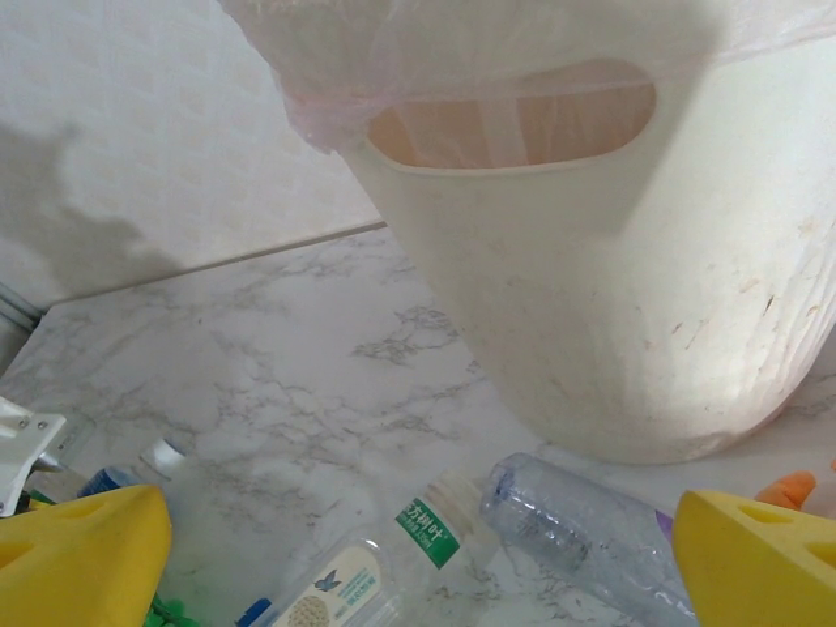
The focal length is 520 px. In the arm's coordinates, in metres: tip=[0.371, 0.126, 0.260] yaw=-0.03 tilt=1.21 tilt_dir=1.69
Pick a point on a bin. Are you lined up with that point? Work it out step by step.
Bin: at (614, 261)
Spot straight below the gripper: below the image
Error right in the image ~ 0.051 m
Error up in the image ~ 0.090 m
Image right, in the arm's axes = (cos(yaw), sin(yaw)) = (cos(-0.03), sin(-0.03)) = (1.000, -0.030)
Image up, in the arm's axes = (-sin(yaw), cos(yaw)) = (0.030, 1.000)
Move = error right * image right + error up * image up = 0.051 * (1.000, -0.030) + 0.090 * (0.030, 1.000) = (0.054, 0.088) m
New position = tip + move = (0.371, 0.126) + (0.054, 0.088) = (0.425, 0.214) m
Length of the move = sqrt(0.054**2 + 0.088**2) = 0.103 m
Lined up (within 0.02 m)? 0.103 >= 0.02, so no
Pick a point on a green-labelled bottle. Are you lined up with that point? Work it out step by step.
Green-labelled bottle: at (438, 533)
Spot straight below the gripper: below the image
Error right in the image ~ -0.069 m
Error up in the image ~ 0.076 m
Image right, in the arm's axes = (cos(yaw), sin(yaw)) = (cos(-0.03), sin(-0.03)) = (1.000, -0.030)
Image up, in the arm's axes = (-sin(yaw), cos(yaw)) = (0.030, 1.000)
Move = error right * image right + error up * image up = -0.069 * (1.000, -0.030) + 0.076 * (0.030, 1.000) = (-0.067, 0.078) m
New position = tip + move = (0.371, 0.126) + (-0.067, 0.078) = (0.304, 0.204) m
Length of the move = sqrt((-0.067)**2 + 0.078**2) = 0.103 m
Lined up (within 0.02 m)? 0.103 >= 0.02, so no
